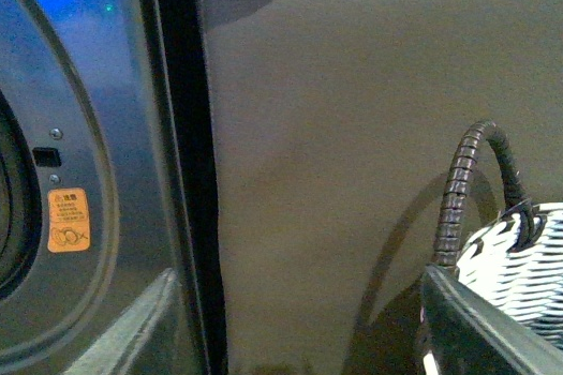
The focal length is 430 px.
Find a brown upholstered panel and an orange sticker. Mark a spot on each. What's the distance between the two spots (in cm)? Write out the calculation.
Brown upholstered panel: at (341, 133), depth ≈ 28.5 cm
Orange sticker: at (69, 220), depth ≈ 32.2 cm
Offset in the image plane ≈ 20.8 cm
Depth offset = 32.2 - 28.5 = 3.7 cm
Distance = √(offset in the image plane² + depth offset²) = √(20.8² + 3.7²) = 21.1 cm
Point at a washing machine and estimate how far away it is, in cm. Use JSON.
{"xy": [117, 133], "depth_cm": 28.4}
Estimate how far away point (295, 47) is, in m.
0.260
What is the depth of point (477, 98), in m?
0.264
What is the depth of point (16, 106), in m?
0.278
